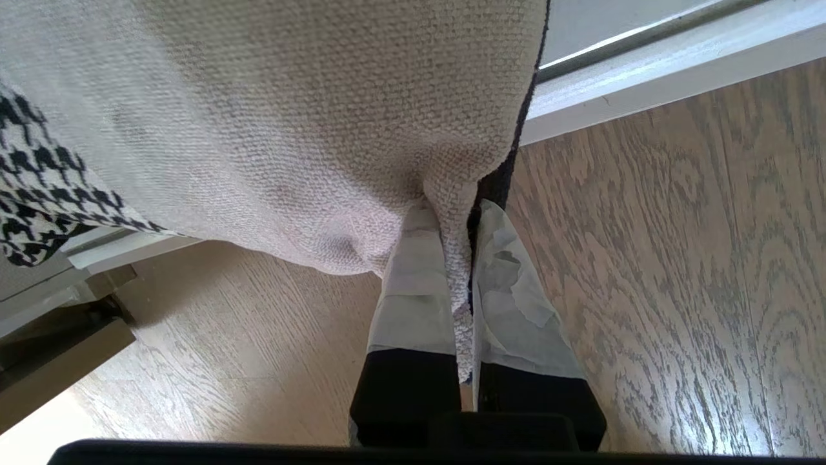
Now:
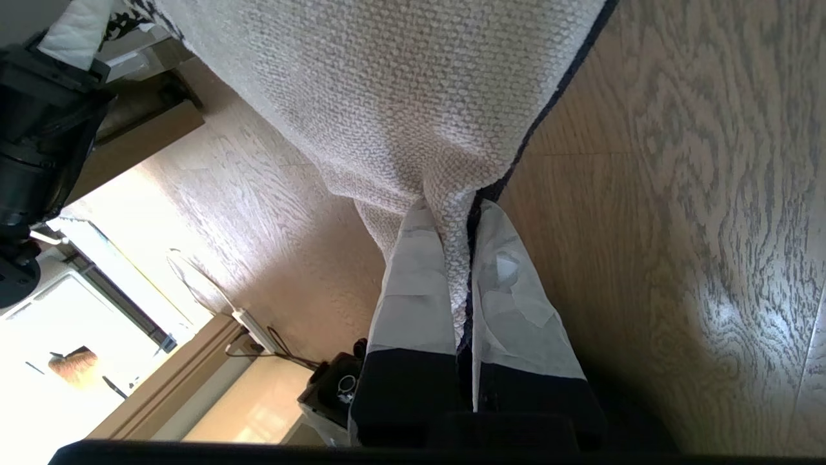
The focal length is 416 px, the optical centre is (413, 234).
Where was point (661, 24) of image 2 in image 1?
[576, 271]
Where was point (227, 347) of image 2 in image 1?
out of view
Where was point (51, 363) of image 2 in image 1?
out of view
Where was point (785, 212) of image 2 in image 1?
[722, 418]
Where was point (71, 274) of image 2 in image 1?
out of view
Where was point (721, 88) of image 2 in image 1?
[638, 319]
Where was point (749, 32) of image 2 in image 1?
[647, 279]
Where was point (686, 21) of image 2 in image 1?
[596, 270]
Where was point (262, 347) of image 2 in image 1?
out of view
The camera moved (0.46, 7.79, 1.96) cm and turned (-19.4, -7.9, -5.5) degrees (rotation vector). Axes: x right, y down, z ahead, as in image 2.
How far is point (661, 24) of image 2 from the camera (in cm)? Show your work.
Match in image 1: (576, 271)
Lens distortion: small
With the camera's turn undone = (576, 271) rotated by (19.4, 7.9, 5.5) degrees = (654, 146)
Parallax in y = 146 - 24 = 122 px
Pixels from centre = 146 - 234 = -88 px
Depth = (focal length × move down - pixels from centre × move ahead) / parallax = (416 × 7.79 - (-88) × 1.96) / 122 = (3240.64 - (-172.48)) / 122 = 3413.12 / 122 = 28.0 cm
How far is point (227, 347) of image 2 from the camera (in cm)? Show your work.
Match in image 1: out of view, so can't triangulate
Depth by eye ≈ 148.2 cm
